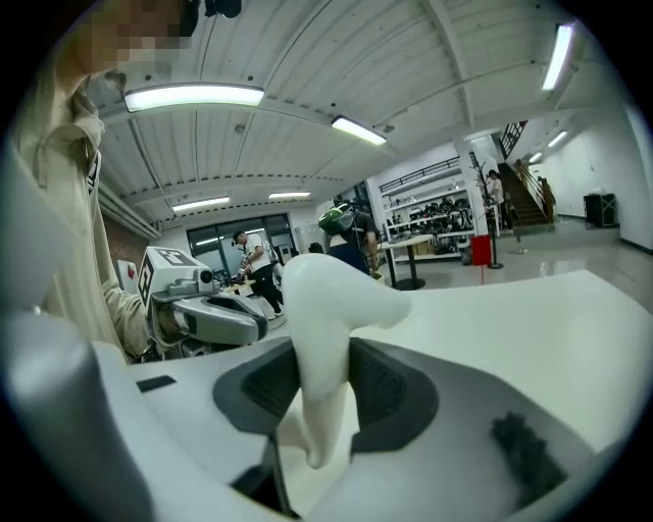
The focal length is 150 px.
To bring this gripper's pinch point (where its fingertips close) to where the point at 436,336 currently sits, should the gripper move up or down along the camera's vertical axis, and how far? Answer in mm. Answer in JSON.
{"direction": "down", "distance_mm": 117}

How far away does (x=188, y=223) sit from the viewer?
3.260 m

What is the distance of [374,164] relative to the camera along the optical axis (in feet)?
11.557

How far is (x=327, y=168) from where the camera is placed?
3305 mm

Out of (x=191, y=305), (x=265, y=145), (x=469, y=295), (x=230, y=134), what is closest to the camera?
(x=191, y=305)

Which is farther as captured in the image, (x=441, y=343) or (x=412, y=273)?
(x=412, y=273)

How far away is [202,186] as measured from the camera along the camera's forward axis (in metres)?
2.269

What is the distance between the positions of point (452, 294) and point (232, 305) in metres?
0.577

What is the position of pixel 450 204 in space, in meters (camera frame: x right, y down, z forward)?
(2.216, -1.040, 2.262)

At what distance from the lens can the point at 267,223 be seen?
4.547 metres

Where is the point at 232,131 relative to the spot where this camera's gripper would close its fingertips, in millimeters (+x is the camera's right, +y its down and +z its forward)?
(-1291, -1826, 1398)

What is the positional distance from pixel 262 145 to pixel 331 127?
1108 mm

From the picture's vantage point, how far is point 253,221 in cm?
437.1

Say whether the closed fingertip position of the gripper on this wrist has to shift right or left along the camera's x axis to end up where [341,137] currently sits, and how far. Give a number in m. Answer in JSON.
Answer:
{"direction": "right", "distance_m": 0.241}

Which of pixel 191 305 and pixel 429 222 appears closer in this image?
pixel 191 305

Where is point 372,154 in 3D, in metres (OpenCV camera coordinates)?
(1.021, -2.448, 3.020)

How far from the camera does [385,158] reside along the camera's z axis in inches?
128.56

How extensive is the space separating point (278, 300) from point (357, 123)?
2864mm

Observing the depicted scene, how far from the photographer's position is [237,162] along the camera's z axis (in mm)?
2196

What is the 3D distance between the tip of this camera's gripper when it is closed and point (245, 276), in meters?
2.548

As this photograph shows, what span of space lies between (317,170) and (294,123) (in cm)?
158.4

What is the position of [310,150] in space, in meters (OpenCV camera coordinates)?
(-0.324, -2.083, 2.500)

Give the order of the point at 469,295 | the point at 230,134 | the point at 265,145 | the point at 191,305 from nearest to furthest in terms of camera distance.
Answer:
the point at 191,305
the point at 469,295
the point at 230,134
the point at 265,145

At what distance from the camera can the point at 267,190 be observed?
11.533 feet

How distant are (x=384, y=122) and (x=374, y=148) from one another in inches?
29.15

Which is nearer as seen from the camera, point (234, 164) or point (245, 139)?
point (245, 139)

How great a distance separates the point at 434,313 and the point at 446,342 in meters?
0.117
